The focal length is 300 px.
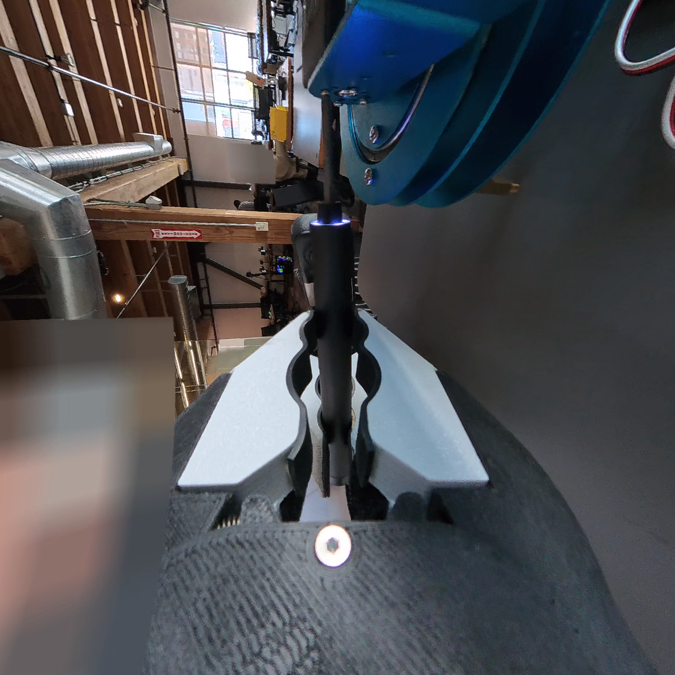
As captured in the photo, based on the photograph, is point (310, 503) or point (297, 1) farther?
point (297, 1)

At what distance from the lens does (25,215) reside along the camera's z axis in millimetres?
1956

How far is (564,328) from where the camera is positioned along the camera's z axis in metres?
0.126

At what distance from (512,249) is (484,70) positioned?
92 millimetres

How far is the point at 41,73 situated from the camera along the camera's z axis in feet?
10.469

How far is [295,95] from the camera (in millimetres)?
2577

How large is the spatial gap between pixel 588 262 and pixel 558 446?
78 millimetres

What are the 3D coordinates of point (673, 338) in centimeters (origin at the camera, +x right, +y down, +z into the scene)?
(10.5, 0.0, 9.3)

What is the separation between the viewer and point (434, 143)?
0.288ft

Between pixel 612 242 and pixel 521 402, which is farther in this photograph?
pixel 521 402

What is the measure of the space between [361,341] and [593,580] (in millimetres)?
82

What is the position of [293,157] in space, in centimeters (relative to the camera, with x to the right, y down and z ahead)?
(-53.6, -221.3, 368.4)

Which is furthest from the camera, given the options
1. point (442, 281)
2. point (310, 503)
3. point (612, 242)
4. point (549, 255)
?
point (310, 503)

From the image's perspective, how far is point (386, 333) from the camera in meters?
0.113

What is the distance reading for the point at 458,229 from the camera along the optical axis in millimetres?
189

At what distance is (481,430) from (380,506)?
0.369 feet

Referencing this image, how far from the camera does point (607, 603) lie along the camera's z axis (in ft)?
0.153
